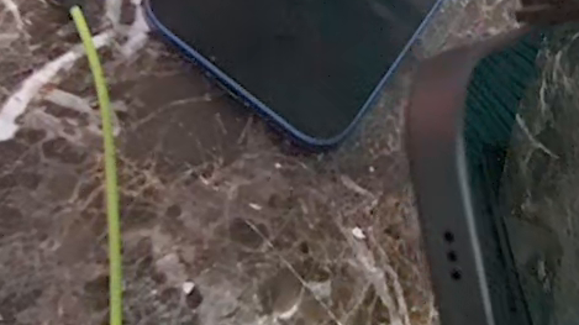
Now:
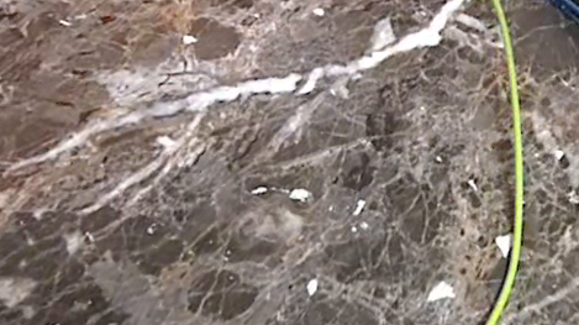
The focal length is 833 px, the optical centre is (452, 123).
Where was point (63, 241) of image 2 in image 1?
out of view
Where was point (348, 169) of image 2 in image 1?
out of view
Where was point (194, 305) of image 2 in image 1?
out of view
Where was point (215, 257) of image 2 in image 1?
out of view
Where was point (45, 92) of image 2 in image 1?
out of view
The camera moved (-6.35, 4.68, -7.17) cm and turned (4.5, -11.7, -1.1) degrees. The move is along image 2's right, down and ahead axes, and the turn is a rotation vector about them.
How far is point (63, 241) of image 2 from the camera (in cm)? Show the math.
Match in image 1: out of view, so can't triangulate
Depth by eye ~ 24.8 cm
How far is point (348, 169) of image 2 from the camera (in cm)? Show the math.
Match in image 1: out of view, so can't triangulate
Depth by eye ~ 27.7 cm
